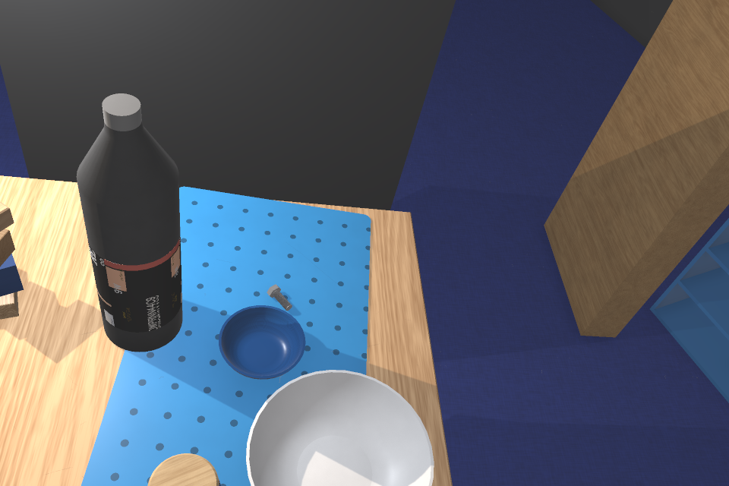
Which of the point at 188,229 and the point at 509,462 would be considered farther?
the point at 509,462

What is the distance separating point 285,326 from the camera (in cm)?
77.6

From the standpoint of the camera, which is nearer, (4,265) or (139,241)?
(139,241)

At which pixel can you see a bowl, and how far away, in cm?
[261, 342], 77.1 cm

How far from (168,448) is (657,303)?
1.617m

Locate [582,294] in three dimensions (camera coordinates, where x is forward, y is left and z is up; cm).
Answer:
(181.1, -60.6, -14.2)

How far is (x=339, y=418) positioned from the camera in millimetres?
719

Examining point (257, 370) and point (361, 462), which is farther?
point (257, 370)

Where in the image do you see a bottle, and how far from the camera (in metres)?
(133,228), 0.587 metres

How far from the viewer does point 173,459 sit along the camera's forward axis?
0.552 m

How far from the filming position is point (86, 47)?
889 mm

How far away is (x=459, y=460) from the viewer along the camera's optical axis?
1.495 meters

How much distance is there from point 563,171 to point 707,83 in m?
0.920

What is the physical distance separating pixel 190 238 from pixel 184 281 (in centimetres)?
7.2

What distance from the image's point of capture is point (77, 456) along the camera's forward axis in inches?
25.63

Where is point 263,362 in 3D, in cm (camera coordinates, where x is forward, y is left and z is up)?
(75.3, 11.6, -13.8)

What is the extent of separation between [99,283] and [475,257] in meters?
1.405

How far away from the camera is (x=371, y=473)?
27.16 inches

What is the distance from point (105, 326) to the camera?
730 mm
